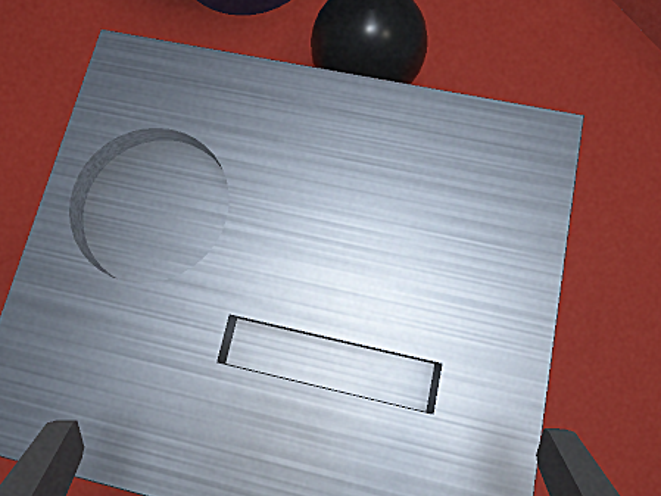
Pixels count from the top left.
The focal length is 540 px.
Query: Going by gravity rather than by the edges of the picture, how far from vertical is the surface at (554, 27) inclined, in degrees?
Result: approximately 90 deg
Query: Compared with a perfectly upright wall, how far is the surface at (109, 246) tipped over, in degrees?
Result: approximately 90 deg
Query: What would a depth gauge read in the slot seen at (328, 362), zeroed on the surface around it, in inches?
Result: approximately 0.5 inches
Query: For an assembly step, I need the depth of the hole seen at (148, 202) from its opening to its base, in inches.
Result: approximately 0.4 inches
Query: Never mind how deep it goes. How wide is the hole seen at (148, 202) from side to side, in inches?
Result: approximately 1.9 inches
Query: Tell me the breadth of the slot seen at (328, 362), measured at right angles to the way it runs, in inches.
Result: approximately 0.5 inches
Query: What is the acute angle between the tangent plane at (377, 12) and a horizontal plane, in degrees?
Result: approximately 8 deg
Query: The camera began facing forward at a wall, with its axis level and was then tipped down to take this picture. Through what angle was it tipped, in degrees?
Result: approximately 77 deg
